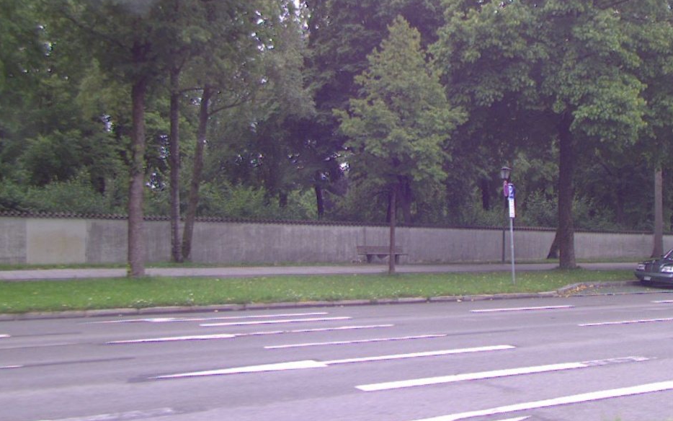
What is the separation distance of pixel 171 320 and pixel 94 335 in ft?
7.10

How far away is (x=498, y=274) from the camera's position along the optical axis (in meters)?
21.7

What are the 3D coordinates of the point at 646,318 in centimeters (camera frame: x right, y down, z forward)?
(544, 183, 1204)

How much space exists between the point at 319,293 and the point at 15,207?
50.4 feet

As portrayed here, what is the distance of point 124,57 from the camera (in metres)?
18.0

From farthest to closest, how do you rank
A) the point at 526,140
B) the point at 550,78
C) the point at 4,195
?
the point at 526,140 → the point at 4,195 → the point at 550,78

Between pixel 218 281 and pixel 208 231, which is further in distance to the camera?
pixel 208 231

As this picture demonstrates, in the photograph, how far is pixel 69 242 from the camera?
27.9 meters

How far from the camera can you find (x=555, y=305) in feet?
49.3

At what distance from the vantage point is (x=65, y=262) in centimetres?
2247

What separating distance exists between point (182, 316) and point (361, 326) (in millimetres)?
3532

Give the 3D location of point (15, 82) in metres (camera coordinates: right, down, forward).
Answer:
(-7.26, -2.78, 16.72)

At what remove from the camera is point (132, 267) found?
60.5 ft

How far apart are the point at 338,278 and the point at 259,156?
19377 mm

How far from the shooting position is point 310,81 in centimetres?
3360

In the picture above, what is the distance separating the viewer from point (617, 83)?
21900mm

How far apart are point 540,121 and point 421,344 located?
60.8 ft

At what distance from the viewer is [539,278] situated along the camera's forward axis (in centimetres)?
2077

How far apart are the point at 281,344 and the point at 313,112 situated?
25.2 meters

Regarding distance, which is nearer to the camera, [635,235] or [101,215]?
[101,215]

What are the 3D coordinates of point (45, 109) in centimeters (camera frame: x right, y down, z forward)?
(-1510, -500, 3818)

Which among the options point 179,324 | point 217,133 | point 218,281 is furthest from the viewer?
point 217,133
